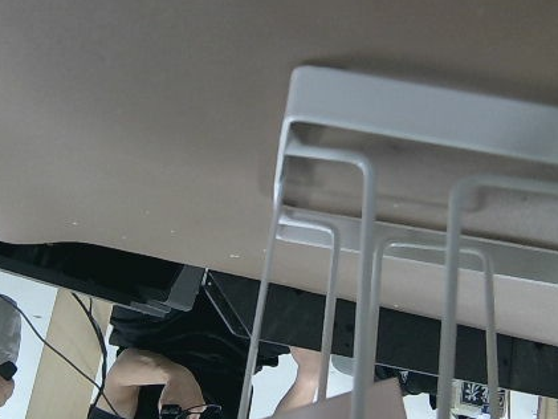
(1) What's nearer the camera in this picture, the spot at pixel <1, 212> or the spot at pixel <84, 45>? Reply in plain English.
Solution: When the spot at pixel <1, 212> and the spot at pixel <84, 45> are compared by distance to the camera, the closer is the spot at pixel <84, 45>.
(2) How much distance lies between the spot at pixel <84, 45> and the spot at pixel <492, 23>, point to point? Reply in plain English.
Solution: A straight line from the spot at pixel <84, 45> to the spot at pixel <492, 23> would be 101 millimeters long.
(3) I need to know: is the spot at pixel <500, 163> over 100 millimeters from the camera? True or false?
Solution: true
